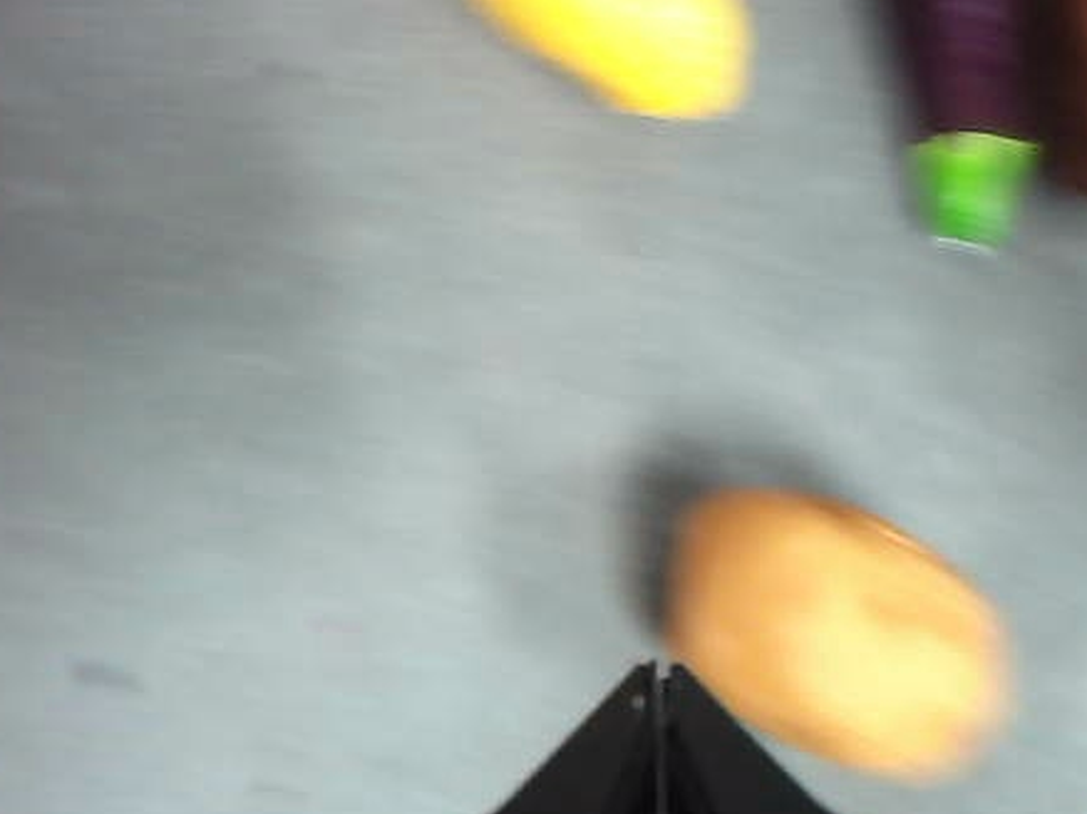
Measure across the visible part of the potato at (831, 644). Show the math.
Real size ≈ 5.2 cm
Edges: (791, 740), (885, 521)
Size in the image = √((885 - 791)² + (740 - 521)²) = 238 px
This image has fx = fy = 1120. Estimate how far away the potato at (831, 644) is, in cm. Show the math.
Depth = focal length · real size / size in the image = 1120 · 5.2 / 238 = 24.5 cm
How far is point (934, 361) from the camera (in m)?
0.33
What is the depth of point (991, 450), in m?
0.34
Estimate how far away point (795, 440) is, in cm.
29.7
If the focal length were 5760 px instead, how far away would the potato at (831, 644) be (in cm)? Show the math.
Depth = focal length · real size / size in the image = 5760 · 5.2 / 238 = 125.8 cm
